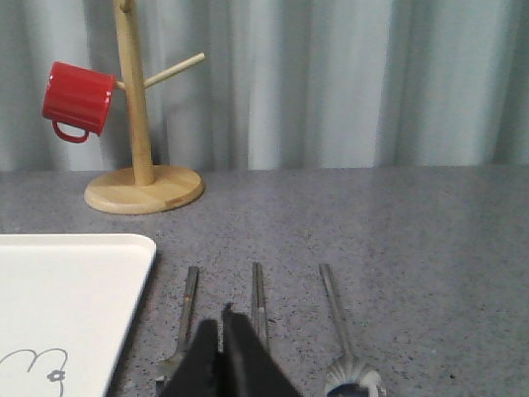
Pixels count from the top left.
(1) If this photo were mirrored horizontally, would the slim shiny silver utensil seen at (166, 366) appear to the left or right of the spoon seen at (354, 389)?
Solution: right
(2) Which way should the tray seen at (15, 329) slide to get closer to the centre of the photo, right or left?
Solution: right
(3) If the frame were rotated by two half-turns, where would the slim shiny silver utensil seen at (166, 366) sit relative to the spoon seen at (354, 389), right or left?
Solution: left
